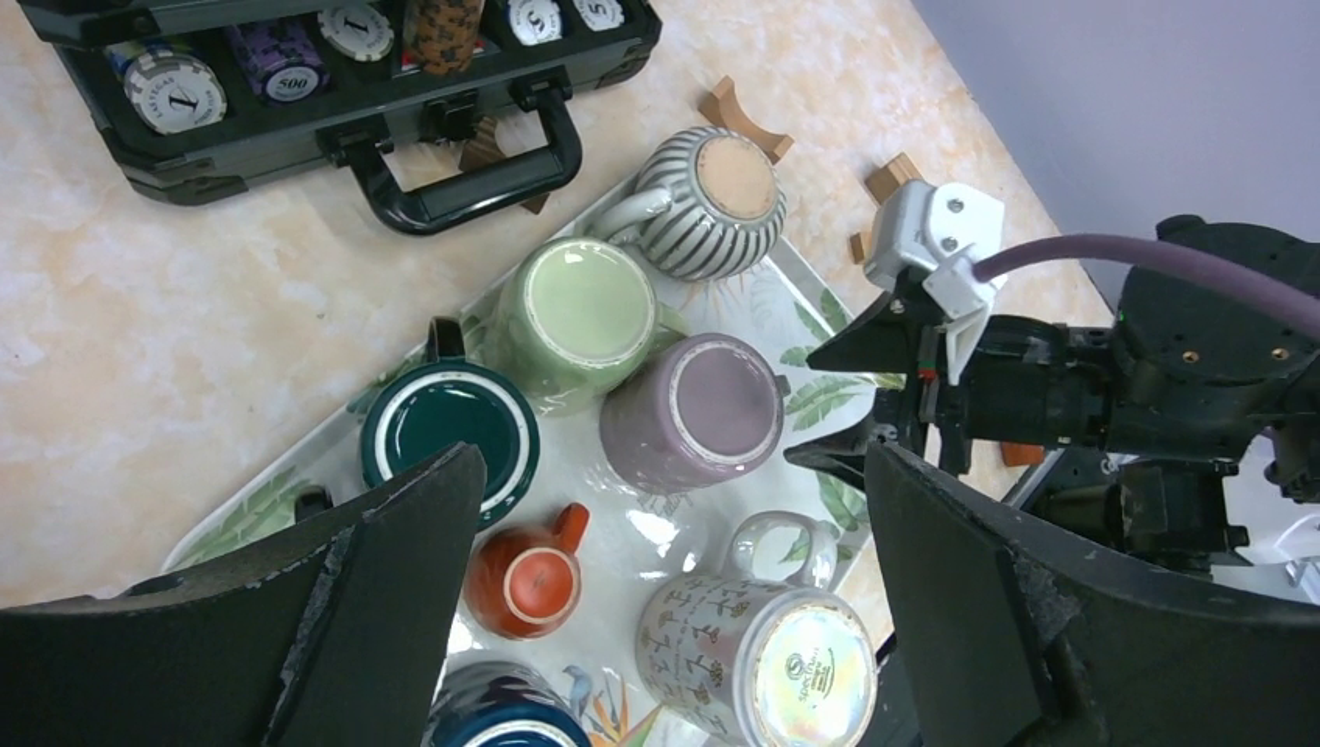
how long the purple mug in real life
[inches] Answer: 4.5 inches
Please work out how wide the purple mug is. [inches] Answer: 3.1 inches
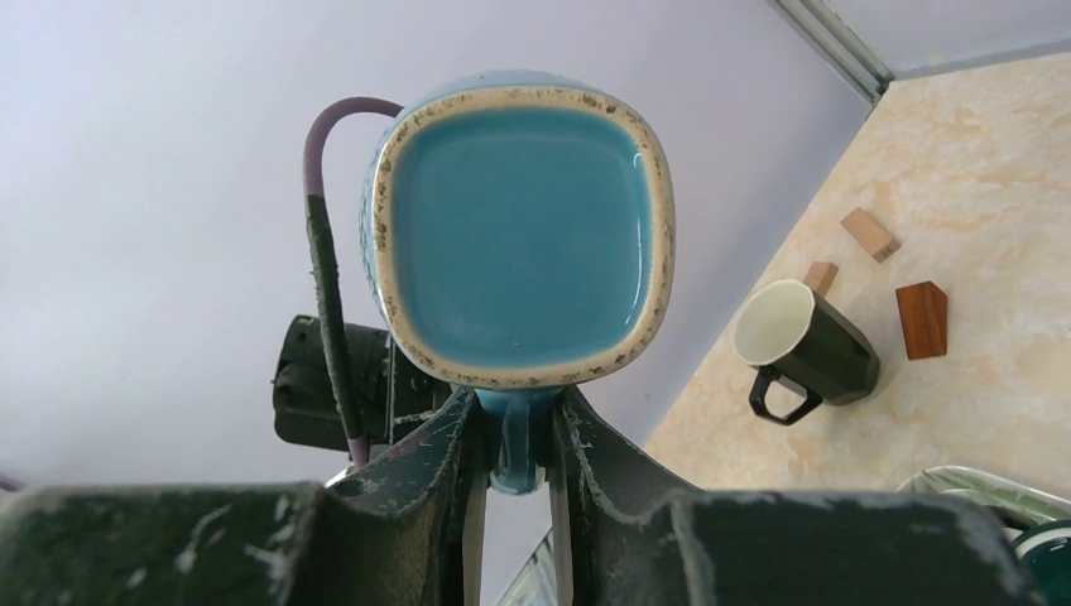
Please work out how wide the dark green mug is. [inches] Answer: 3.7 inches
